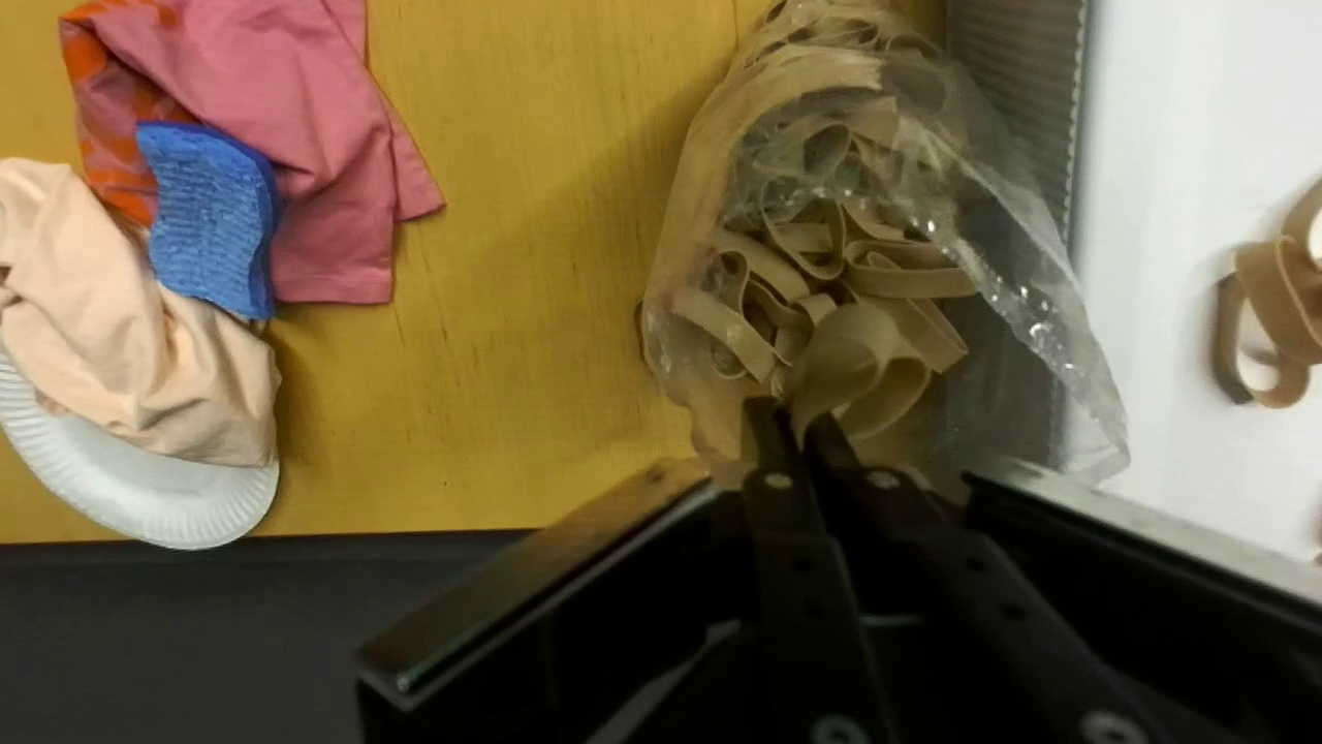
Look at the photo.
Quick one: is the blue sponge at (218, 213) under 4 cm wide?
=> No.
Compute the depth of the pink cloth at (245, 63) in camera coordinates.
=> 40.2 cm.
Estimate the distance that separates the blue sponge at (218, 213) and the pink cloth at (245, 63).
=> 8.1 cm.
